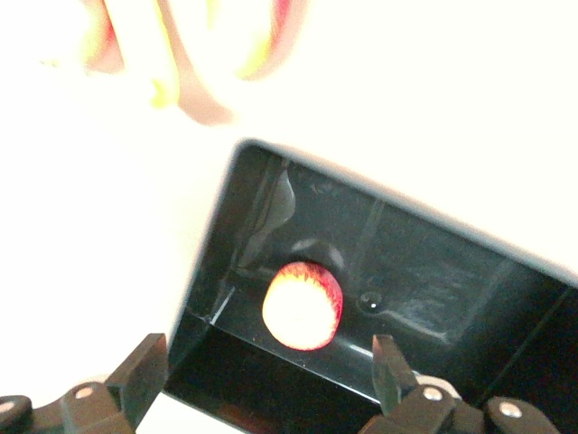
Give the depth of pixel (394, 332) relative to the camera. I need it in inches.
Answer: Approx. 14.3 inches.
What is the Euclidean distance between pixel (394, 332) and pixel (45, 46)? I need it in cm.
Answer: Approx. 41.0 centimetres.
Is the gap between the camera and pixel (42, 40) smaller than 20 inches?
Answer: Yep.
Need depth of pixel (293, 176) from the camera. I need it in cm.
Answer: Approx. 33.5 centimetres.
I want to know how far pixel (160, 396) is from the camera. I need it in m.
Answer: Approx. 0.445 metres.
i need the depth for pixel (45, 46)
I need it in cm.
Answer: Approx. 28.5 centimetres.
